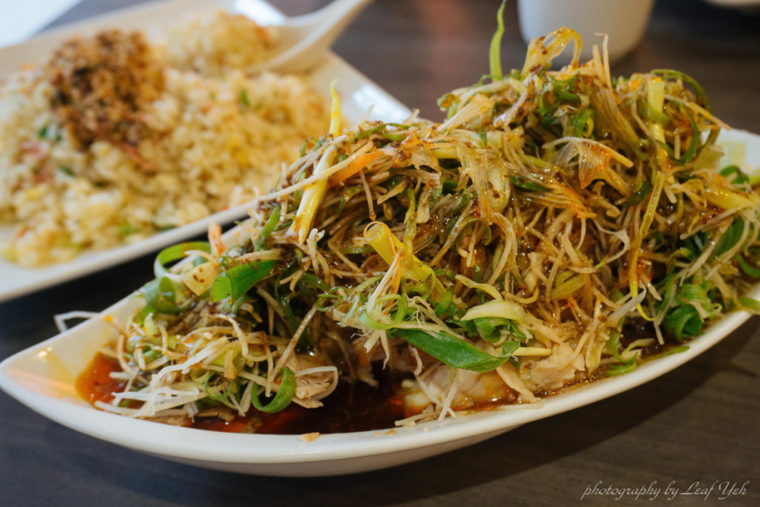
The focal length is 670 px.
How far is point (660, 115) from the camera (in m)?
0.27
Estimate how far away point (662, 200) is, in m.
0.28
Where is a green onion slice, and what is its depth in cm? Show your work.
Location: (450, 350)
Endpoints: (393, 330), (499, 366)
Apparent size = sqrt((499 - 393)^2 + (366 - 330)^2) = 112 px
Physical size ≈ 4.0 cm
Depth = focal length * physical size / apparent size = 670 * 4.0 / 112 = 23.9 cm
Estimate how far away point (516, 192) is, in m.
0.26
